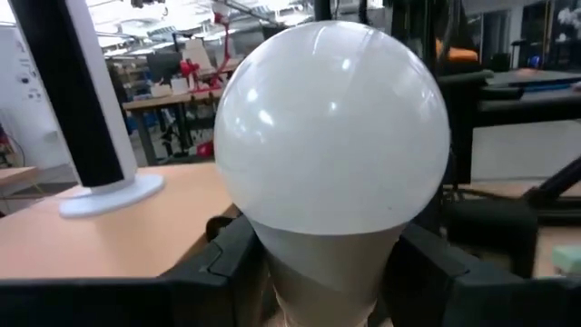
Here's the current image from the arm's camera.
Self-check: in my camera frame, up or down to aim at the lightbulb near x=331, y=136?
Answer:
It's up.
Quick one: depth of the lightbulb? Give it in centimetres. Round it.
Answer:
5 centimeters from the camera.
